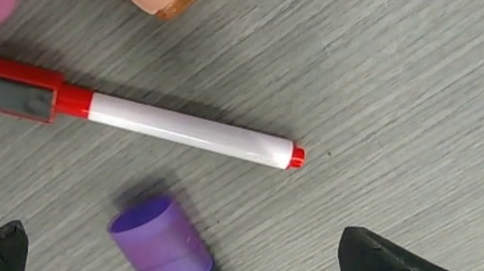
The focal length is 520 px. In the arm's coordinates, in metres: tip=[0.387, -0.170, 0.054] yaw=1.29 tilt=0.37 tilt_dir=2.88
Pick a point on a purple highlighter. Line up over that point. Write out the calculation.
Purple highlighter: at (154, 235)
Spot straight below the gripper: (189, 165)
Offset right in the picture ≈ -0.012 m
Offset up in the picture ≈ -0.018 m
Picture right, in the arm's axes = (cos(yaw), sin(yaw)) = (cos(1.29), sin(1.29)) = (0.277, 0.961)
Picture up, in the arm's axes = (-sin(yaw), cos(yaw)) = (-0.961, 0.277)
Move = offset right × picture right + offset up × picture up = -0.012 × (0.277, 0.961) + (-0.018) × (-0.961, 0.277) = (0.014, -0.017) m
Target = tip + move = (0.387, -0.170) + (0.014, -0.017) = (0.401, -0.187) m
Distance to move = √(0.014² + (-0.017)²) = 0.022 m
Lined up already (within 0.02 m)? 0.022 ≥ 0.02, so no
